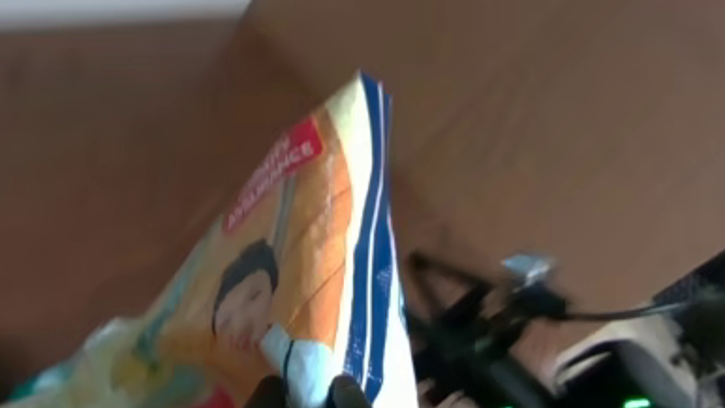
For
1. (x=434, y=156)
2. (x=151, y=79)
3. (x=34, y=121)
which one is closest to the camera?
(x=34, y=121)

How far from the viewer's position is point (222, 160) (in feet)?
2.497

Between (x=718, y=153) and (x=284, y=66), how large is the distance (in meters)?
0.660

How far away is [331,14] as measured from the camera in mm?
1038

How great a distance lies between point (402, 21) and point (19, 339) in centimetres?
74.9

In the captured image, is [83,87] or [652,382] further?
[83,87]

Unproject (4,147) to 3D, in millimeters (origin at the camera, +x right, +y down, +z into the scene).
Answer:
(-342, -54, 548)

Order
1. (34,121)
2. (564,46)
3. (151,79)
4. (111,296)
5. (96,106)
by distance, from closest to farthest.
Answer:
(111,296) → (34,121) → (96,106) → (151,79) → (564,46)

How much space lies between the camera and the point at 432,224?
1025 mm

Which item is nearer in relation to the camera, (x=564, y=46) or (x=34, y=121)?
(x=34, y=121)

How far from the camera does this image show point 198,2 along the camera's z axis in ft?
3.141

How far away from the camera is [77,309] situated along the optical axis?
0.497 meters

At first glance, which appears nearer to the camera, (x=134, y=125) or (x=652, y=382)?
(x=652, y=382)

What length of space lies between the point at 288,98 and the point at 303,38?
15.1 cm

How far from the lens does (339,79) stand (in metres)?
1.065

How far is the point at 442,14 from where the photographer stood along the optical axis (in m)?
0.960

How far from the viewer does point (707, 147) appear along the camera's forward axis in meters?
0.866

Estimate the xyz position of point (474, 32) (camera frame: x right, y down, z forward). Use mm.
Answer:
(168, -261, 948)

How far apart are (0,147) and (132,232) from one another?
147 millimetres

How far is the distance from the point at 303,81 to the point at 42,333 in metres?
0.690

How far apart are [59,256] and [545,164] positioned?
0.711 m

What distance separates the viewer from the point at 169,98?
0.773 meters

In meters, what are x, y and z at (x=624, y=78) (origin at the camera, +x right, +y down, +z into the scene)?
(0.360, -0.175, 0.880)
